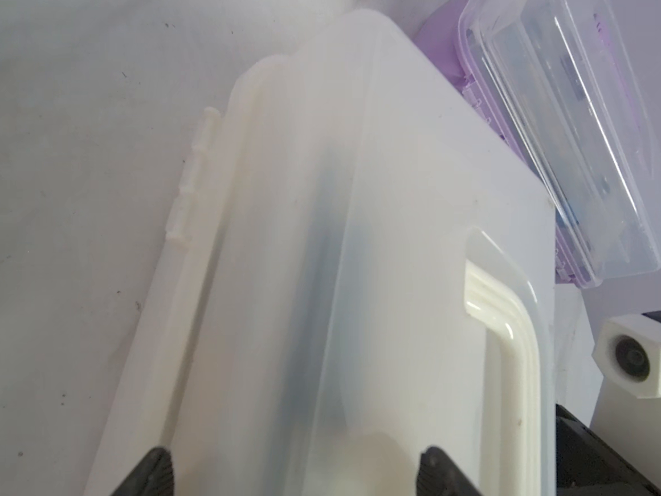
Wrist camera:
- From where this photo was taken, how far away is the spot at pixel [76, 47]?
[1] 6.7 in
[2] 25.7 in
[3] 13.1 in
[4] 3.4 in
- [1] 6.7 in
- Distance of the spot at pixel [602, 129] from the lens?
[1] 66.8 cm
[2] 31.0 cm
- [2] 31.0 cm
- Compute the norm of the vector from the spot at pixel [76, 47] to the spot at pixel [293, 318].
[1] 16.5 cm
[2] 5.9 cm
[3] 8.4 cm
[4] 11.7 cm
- [1] 16.5 cm
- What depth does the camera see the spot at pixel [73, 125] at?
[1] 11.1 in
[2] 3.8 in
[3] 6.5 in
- [3] 6.5 in
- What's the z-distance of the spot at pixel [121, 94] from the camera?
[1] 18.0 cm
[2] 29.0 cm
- [1] 18.0 cm
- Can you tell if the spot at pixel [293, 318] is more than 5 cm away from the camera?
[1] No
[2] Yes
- [2] Yes
